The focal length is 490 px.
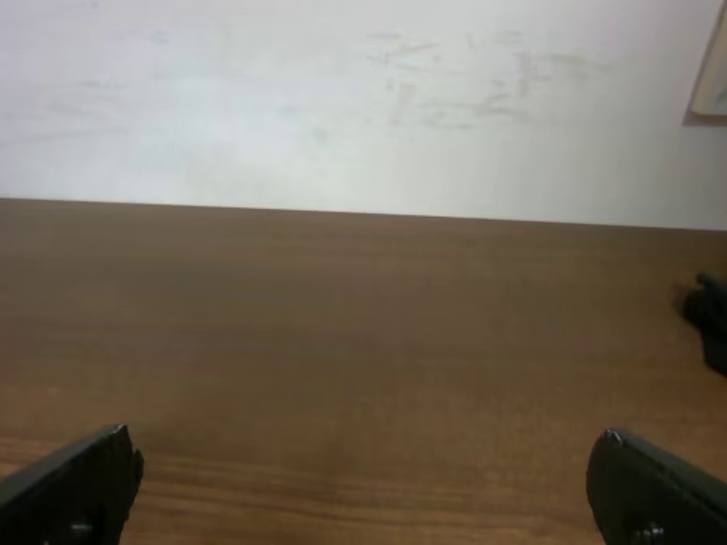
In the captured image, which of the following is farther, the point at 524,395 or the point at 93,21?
the point at 93,21

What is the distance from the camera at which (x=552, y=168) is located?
0.591 metres

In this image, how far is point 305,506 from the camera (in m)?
0.274

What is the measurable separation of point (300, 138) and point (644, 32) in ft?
1.282

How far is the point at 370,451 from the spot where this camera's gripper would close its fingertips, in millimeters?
227

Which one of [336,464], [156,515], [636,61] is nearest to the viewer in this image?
[156,515]

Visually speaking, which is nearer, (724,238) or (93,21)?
(93,21)

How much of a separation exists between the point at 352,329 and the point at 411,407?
0.326ft

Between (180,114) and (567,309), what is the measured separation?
479 millimetres

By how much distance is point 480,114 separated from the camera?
56.4cm

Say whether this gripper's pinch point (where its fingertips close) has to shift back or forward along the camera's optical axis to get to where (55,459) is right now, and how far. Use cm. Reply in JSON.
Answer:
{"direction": "back", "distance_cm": 2.0}

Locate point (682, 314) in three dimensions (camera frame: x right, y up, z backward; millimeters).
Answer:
(296, -39, -454)

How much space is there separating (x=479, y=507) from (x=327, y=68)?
463 mm

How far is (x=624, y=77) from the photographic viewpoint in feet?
1.762

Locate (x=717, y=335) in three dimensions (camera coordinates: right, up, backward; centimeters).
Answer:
(30.1, -5.4, -41.6)

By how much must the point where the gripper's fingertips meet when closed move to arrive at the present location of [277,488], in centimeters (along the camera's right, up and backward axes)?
(-4.9, -9.0, -18.8)

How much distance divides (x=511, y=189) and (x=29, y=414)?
0.532 m

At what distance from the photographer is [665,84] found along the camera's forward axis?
0.538 metres

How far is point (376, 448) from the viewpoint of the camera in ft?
1.018

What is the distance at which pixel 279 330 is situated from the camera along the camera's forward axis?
0.413 meters

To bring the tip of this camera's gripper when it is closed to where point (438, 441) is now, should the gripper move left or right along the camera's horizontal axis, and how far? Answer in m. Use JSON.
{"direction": "right", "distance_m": 0.049}

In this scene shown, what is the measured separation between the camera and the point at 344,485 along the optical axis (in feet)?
0.940

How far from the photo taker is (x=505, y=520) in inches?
10.66

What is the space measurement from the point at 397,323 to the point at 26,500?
1.218 feet

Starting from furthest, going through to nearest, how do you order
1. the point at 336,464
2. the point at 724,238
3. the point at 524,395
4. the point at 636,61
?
the point at 724,238
the point at 636,61
the point at 524,395
the point at 336,464

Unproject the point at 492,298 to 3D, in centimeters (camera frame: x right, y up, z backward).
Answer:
(12.2, -2.5, -46.5)
